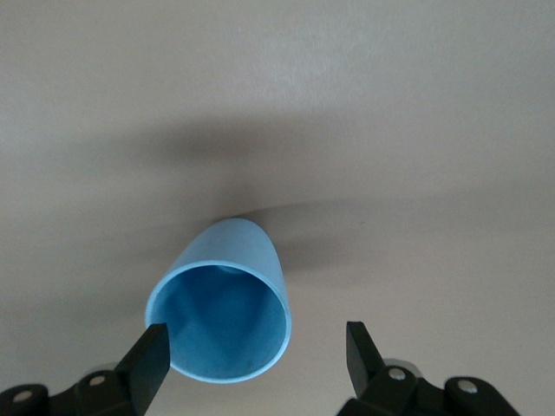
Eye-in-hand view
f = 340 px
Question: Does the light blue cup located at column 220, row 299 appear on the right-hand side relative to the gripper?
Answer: Nope

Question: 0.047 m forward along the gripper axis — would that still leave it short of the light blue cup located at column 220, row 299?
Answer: Yep

